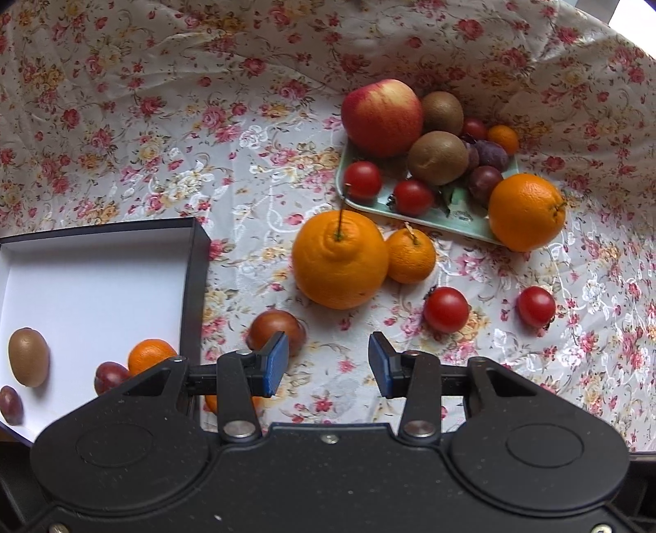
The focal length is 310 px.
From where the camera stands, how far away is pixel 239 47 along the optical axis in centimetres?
25.8

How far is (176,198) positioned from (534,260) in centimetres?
35.5

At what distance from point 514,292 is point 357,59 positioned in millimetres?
277

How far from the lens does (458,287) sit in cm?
24.0

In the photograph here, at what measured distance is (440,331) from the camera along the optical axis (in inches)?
8.46

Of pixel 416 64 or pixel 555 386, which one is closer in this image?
pixel 555 386

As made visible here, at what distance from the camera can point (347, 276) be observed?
0.185 metres

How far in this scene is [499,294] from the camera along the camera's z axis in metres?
0.236

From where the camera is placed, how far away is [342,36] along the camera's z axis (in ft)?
0.820

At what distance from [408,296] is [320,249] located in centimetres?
9.2

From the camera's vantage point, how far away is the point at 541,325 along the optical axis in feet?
0.688

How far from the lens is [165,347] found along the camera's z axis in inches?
7.55

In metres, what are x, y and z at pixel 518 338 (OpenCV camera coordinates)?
(0.160, 0.061, 0.222)

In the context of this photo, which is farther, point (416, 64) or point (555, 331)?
point (416, 64)

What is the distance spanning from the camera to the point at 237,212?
0.860 ft

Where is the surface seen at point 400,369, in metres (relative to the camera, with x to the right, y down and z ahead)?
(0.025, 0.036, 0.103)

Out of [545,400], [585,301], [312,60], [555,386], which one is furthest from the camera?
[312,60]

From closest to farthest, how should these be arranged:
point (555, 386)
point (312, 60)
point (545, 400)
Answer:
point (545, 400) < point (555, 386) < point (312, 60)

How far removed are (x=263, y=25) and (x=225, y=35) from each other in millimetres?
44

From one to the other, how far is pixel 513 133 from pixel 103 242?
1.417ft

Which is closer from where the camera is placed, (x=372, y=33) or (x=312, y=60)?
(x=372, y=33)

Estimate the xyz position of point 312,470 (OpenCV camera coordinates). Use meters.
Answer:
(-0.004, 0.039, 0.049)

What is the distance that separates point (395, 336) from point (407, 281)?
0.142 ft
